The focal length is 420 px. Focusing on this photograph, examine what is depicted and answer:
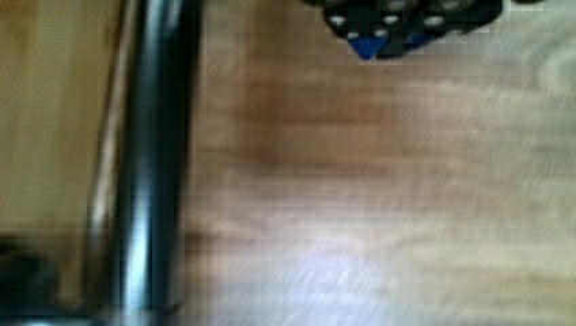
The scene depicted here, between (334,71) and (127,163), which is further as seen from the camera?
(334,71)

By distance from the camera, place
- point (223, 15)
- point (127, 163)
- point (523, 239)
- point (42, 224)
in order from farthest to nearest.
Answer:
point (223, 15), point (523, 239), point (42, 224), point (127, 163)

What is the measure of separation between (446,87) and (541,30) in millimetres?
55

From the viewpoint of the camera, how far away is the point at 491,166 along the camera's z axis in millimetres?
193

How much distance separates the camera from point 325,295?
18.8 centimetres

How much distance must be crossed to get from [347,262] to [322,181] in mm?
38

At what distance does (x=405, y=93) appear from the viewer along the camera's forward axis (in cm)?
20.0

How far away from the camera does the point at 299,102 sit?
20.1 cm

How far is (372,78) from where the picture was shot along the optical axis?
20.1 cm

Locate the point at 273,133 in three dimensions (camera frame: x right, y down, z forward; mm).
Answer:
(-10, -12, 199)

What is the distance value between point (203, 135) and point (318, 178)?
0.193 feet

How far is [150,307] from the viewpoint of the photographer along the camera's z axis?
0.12m

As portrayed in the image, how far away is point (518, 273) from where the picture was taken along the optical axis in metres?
0.19

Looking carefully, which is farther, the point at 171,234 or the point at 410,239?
the point at 410,239

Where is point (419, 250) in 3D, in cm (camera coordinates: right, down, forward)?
(5.6, 4.1, 18.9)

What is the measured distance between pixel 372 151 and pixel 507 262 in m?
0.08

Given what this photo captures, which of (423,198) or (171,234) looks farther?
(423,198)

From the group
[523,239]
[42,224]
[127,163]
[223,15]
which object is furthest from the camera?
[223,15]

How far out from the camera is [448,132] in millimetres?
196

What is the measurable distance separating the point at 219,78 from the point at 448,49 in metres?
0.11

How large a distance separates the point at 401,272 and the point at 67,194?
0.478 ft

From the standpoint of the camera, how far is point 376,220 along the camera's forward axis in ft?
0.63

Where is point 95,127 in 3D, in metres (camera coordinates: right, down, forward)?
(-0.089, -0.014, 0.189)
